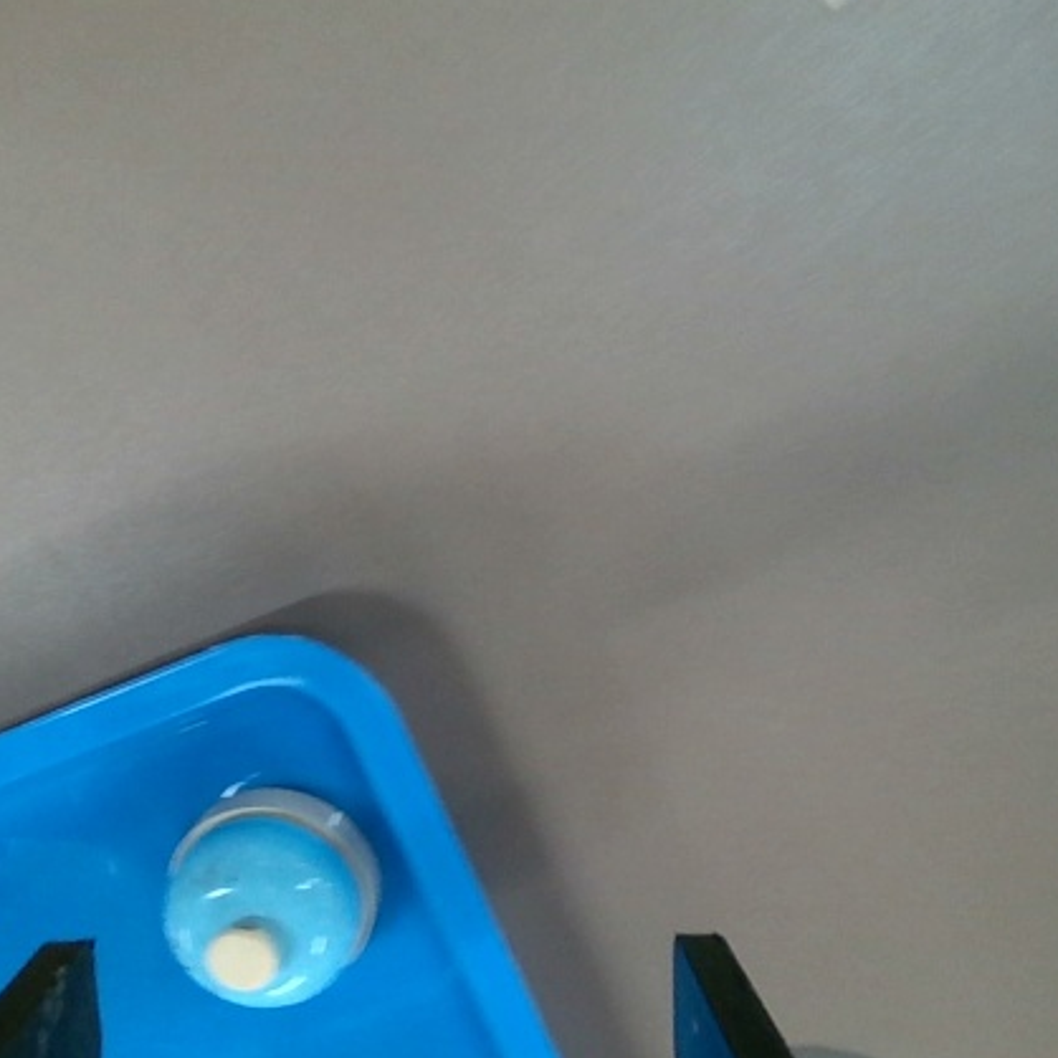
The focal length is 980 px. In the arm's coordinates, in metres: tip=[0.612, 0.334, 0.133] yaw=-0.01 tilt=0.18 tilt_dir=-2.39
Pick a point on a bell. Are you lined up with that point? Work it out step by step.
Bell: at (269, 899)
Going straight down, the gripper lands at: (468, 692)
Error right in the picture ≈ -0.052 m
Error up in the picture ≈ -0.052 m
Picture right, in the arm's axes = (cos(yaw), sin(yaw)) = (cos(-0.01), sin(-0.01)) = (1.000, -0.010)
Picture up, in the arm's axes = (-sin(yaw), cos(yaw)) = (0.010, 1.000)
Move = error right × picture right + error up × picture up = -0.052 × (1.000, -0.010) + (-0.052) × (0.010, 1.000) = (-0.053, -0.051) m
New position = tip + move = (0.612, 0.334) + (-0.053, -0.051) = (0.559, 0.283) m
Distance to move = √((-0.053)² + (-0.051)²) = 0.074 m
Lined up (within 0.02 m)? 0.074 ≥ 0.02, so no
